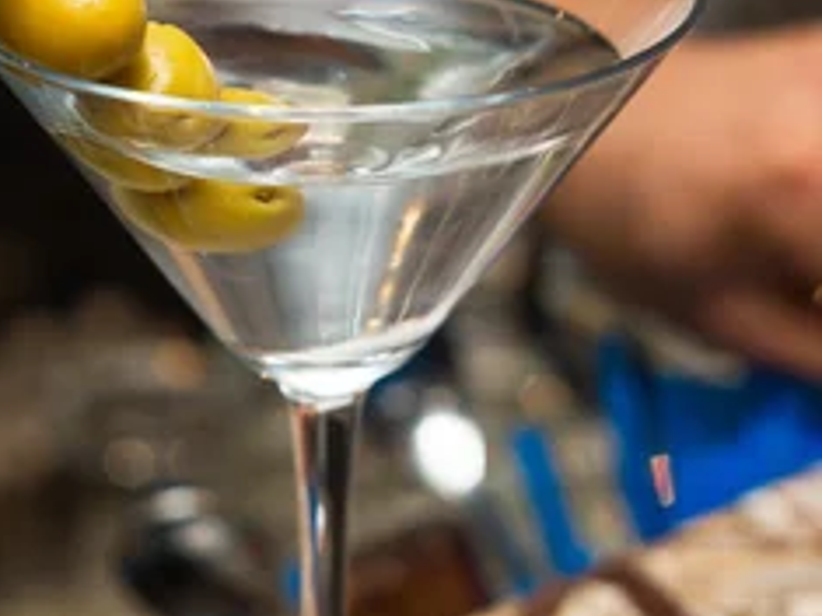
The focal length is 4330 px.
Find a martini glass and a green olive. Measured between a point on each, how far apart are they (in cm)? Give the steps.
Martini glass: pixel (330, 302), depth ~ 63.3 cm
Green olive: pixel (215, 215), depth ~ 61.9 cm
Offset in the image plane ~ 2.1 cm
Depth offset = 63.3 - 61.9 = 1.4 cm
Straight-line distance = sqrt(offset in the image plane**2 + depth offset**2) = sqrt(2.1**2 + 1.4**2) = 2.5 cm
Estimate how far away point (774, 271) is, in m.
0.84
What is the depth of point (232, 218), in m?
0.62
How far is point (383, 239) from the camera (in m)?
0.62
